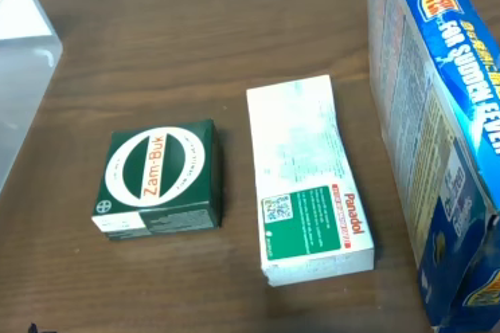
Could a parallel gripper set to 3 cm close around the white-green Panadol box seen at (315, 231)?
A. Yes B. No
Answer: B
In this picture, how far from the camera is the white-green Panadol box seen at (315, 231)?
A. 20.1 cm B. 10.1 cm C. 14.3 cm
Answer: A
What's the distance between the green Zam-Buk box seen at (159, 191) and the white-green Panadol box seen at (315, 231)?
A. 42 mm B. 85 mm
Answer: B
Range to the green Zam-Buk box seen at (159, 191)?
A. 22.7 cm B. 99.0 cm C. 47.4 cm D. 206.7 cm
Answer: A
